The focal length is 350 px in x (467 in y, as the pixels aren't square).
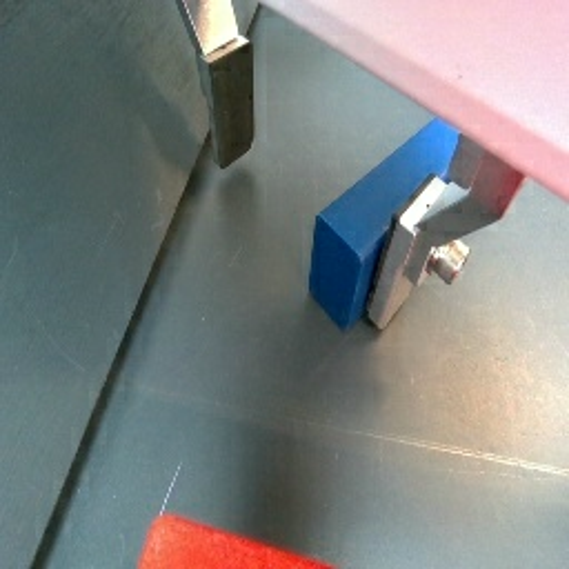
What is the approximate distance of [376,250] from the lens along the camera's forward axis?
12.3 centimetres

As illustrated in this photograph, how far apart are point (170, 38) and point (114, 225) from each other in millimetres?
88

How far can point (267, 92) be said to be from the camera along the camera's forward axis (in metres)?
0.21

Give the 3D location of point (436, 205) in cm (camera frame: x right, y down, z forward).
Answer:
(4.8, -1.8, 10.4)

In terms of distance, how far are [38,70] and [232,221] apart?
0.08m

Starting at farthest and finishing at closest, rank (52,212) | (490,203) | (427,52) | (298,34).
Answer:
(298,34), (52,212), (490,203), (427,52)

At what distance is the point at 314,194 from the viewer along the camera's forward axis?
16.9cm

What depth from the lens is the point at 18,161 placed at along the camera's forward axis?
10.7cm

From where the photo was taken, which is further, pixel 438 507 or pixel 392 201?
pixel 392 201

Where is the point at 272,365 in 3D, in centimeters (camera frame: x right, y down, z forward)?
(-0.2, 2.1, 12.5)

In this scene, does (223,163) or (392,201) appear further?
(223,163)

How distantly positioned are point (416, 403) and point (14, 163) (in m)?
0.14

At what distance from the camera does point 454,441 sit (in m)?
0.11

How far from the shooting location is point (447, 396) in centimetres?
12.1

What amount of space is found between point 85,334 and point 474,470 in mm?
128

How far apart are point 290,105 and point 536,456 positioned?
0.566 ft

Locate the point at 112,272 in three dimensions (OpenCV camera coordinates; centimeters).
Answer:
(-5.9, -0.4, 12.3)

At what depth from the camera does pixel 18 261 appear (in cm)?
10.1

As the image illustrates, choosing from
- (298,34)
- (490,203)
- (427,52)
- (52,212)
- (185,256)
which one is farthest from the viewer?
(298,34)

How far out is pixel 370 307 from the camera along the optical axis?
12.8cm

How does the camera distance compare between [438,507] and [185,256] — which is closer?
[438,507]

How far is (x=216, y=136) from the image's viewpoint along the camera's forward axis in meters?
0.16

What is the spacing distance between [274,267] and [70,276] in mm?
75
